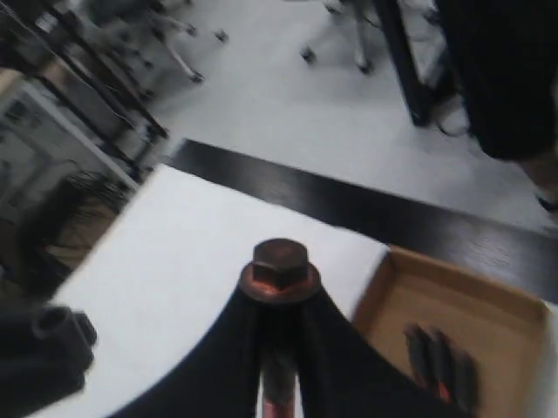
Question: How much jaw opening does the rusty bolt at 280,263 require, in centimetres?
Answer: I'd estimate 1.3 centimetres.

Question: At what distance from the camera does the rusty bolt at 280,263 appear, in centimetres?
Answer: Looks like 9.6 centimetres.

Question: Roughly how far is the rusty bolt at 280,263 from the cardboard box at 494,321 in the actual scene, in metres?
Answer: approx 0.417 metres

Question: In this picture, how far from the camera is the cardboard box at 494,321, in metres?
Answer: Looks like 0.433 metres.

